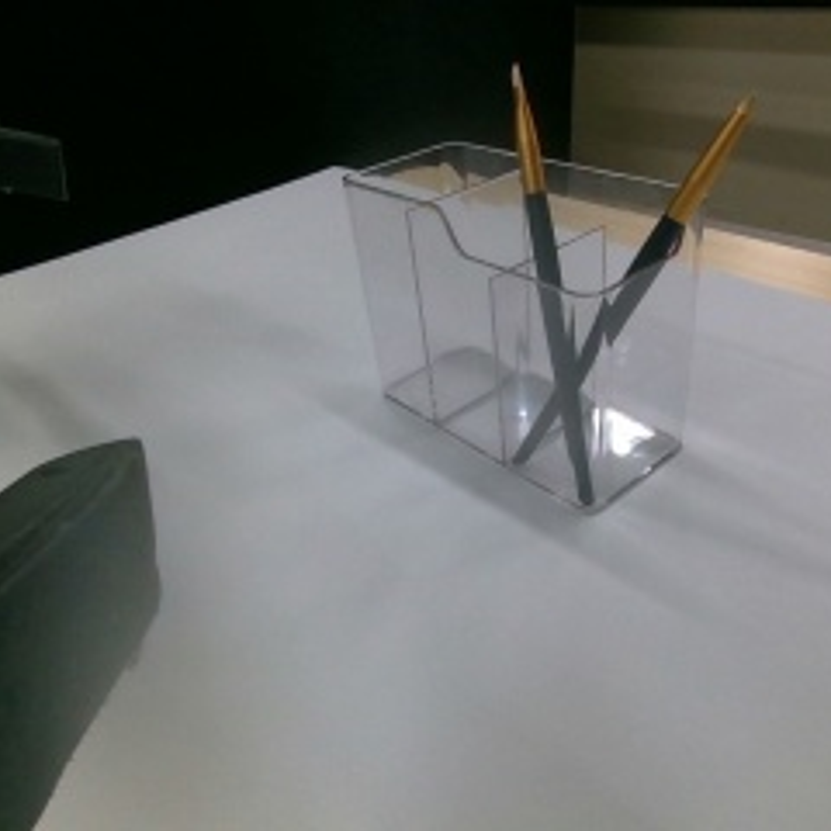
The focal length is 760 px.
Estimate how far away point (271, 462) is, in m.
0.315
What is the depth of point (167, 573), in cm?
26.6
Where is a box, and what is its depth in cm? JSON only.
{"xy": [462, 306], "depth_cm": 26.6}
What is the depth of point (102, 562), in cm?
6.9
